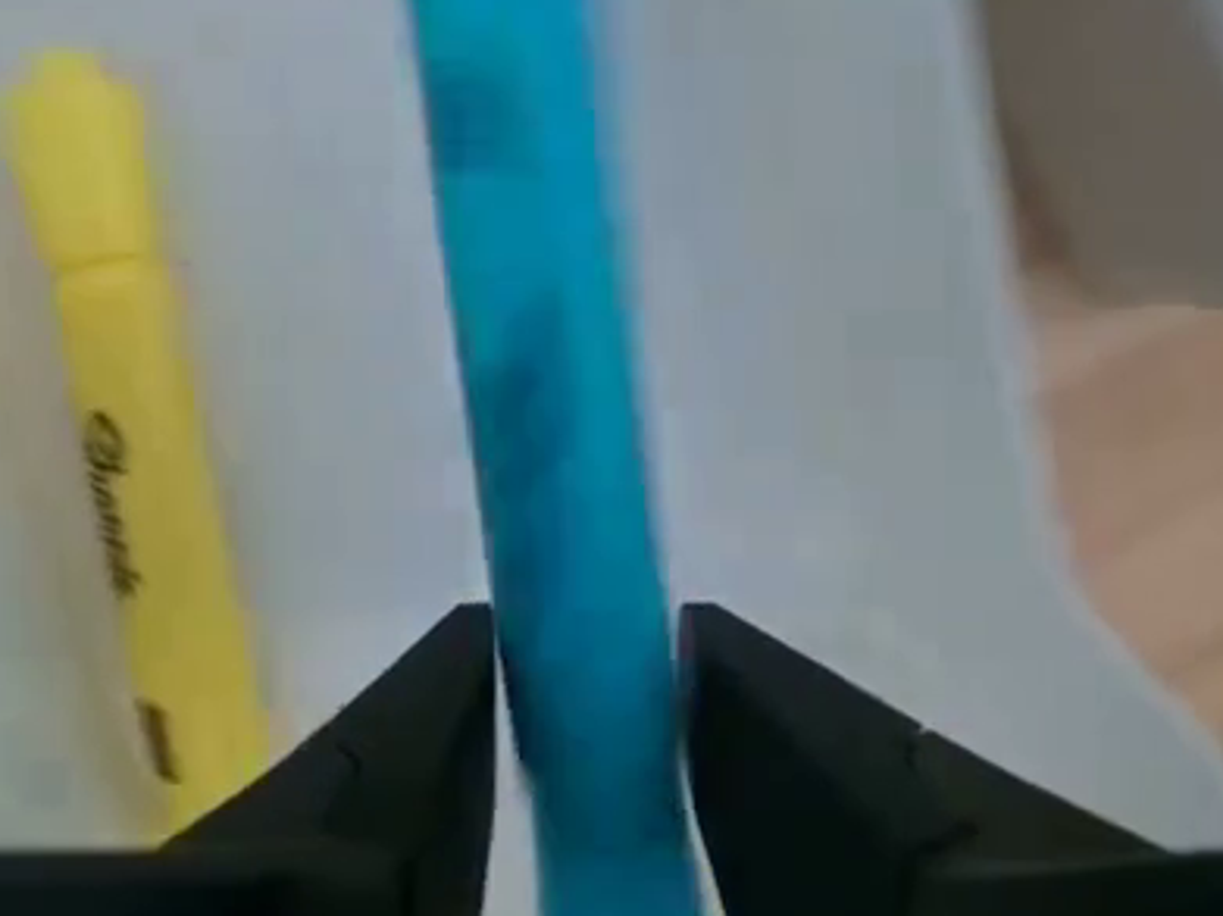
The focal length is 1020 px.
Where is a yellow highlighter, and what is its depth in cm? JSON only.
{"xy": [73, 110], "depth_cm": 13.4}
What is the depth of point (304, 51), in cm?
15.4
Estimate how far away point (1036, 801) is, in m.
0.065
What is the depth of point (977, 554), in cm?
19.3
